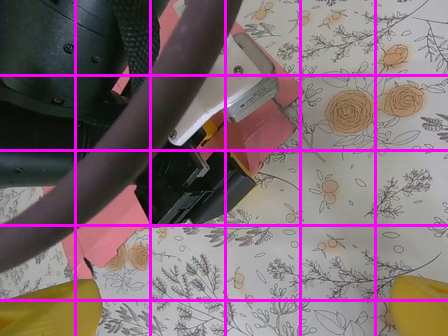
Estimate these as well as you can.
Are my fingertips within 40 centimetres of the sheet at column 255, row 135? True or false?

True.

